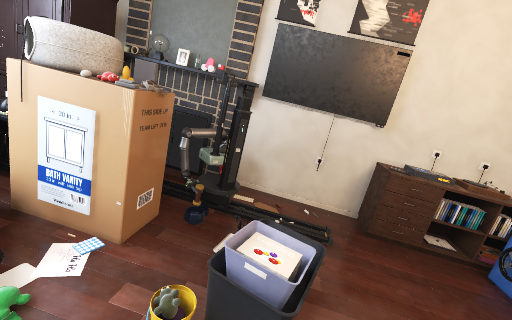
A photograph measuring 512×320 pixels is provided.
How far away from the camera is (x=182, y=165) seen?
83.29 inches

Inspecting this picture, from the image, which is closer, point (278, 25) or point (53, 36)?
point (53, 36)

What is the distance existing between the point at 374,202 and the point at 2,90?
386.8 cm

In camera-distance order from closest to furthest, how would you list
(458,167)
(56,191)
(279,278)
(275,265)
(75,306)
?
(279,278), (275,265), (75,306), (56,191), (458,167)

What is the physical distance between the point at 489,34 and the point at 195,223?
318.7 cm

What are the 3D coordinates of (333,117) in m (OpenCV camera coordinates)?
(0.852, -0.467, 2.735)

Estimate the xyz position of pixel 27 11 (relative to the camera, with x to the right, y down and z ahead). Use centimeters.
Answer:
(-203.1, -132.0, 221.0)

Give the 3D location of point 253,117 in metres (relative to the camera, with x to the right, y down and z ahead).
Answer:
(-0.029, -0.493, 2.887)

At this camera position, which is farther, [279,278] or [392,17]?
[392,17]

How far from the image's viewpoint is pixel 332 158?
283.7 centimetres

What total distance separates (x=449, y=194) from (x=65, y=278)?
3.391m

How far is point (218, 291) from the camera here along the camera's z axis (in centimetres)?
103.1

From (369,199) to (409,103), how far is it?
1.080 metres

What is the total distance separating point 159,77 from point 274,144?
154.9 centimetres

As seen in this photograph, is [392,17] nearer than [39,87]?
No

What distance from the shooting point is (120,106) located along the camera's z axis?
4.587 ft

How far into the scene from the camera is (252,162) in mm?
3012

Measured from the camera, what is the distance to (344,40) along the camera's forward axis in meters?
2.486

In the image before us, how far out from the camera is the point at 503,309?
6.287ft

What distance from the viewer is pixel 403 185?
91.61 inches

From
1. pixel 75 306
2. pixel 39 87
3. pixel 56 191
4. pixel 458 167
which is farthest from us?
pixel 458 167

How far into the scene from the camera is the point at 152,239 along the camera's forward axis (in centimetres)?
175.1

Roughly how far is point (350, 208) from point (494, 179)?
1.464 meters
